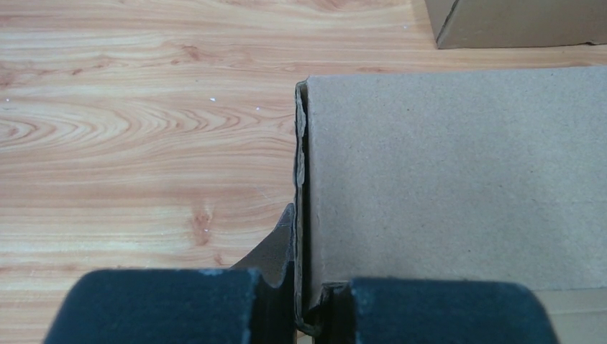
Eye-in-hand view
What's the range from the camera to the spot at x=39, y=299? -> 23.0 cm from the camera.
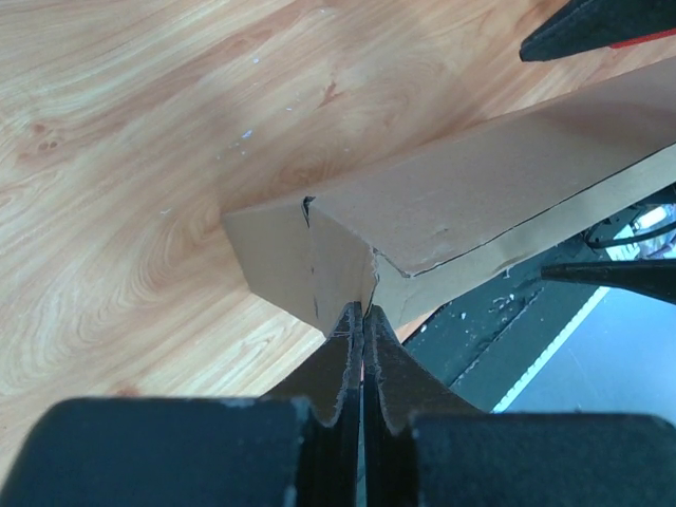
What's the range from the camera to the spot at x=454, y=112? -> 40.4 cm from the camera.
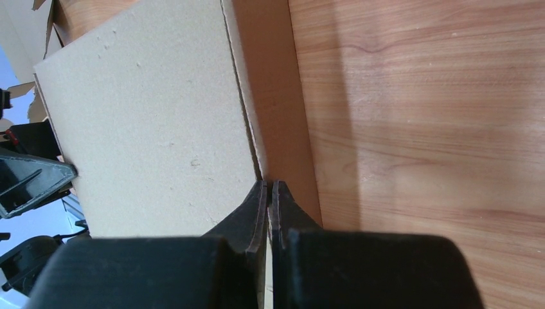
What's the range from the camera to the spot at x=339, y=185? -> 18.9 cm from the camera.
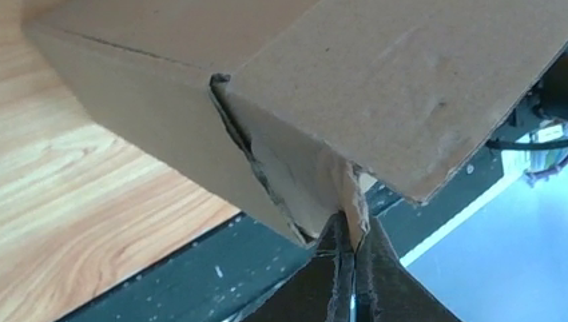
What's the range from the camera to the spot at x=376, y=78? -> 12.9 cm from the camera.
